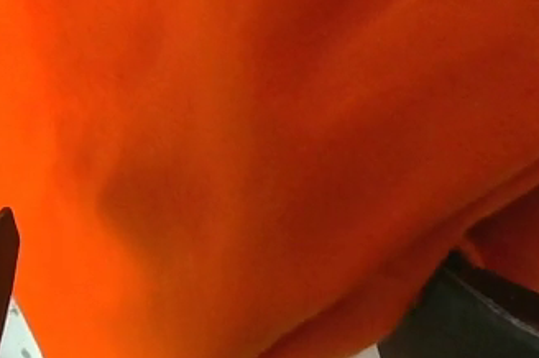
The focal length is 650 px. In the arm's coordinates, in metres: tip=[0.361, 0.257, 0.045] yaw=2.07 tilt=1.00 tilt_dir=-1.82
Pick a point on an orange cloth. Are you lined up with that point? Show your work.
Orange cloth: at (258, 64)
Going straight down, the gripper lands at: (187, 229)
Error right in the image ≈ 0.021 m
Error up in the image ≈ 0.041 m
Image right, in the arm's axes = (cos(yaw), sin(yaw)) = (cos(2.07), sin(2.07)) = (-0.479, 0.878)
Image up, in the arm's axes = (-sin(yaw), cos(yaw)) = (-0.878, -0.479)
Move = error right · image right + error up · image up = 0.021 · (-0.479, 0.878) + 0.041 · (-0.878, -0.479) = (-0.046, -0.001) m
Target = tip + move = (0.361, 0.257) + (-0.046, -0.001) = (0.315, 0.256) m
Length of the move = √((-0.046)² + (-0.001)²) = 0.046 m
Lined up (within 0.02 m)? 0.046 ≥ 0.02, so no
